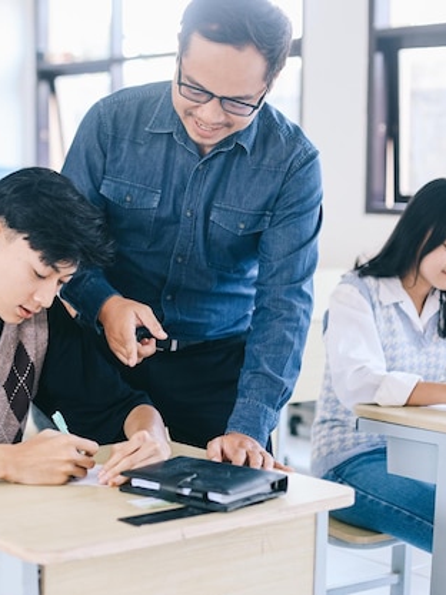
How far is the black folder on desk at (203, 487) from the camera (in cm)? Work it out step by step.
Edges: (127, 471), (276, 496)
Actual span ≈ 20.3 cm
Span in the image = √((276 - 127)² + (496 - 471)²) = 151 px
Focal length ≈ 1150 px
Distance = focal length · actual span / span in the image = 1150 · 20.3 / 151 = 154.6 cm
